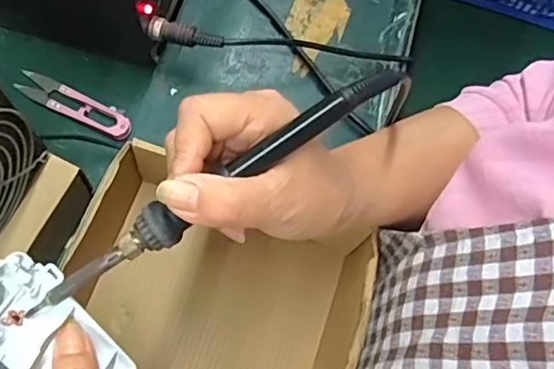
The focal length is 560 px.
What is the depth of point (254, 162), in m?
0.260
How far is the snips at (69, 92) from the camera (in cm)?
44.6
